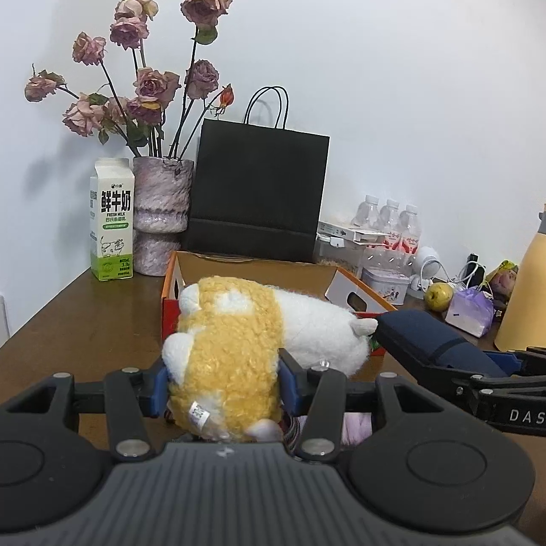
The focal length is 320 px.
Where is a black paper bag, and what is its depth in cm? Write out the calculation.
Pixel: (259, 180)
Edge pixels: (193, 183), (320, 202)
Span in pixels = √((320 - 193)² + (202 - 183)²) = 128 px
Real span ≈ 25.3 cm
Depth = focal length × real span / span in pixels = 320 × 25.3 / 128 = 63.2 cm
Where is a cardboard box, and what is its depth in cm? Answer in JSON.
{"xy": [334, 285], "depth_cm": 61.1}
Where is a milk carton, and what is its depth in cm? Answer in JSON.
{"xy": [111, 193], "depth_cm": 54.2}
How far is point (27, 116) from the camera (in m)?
0.624
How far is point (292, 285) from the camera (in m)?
0.617
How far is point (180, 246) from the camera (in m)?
0.653
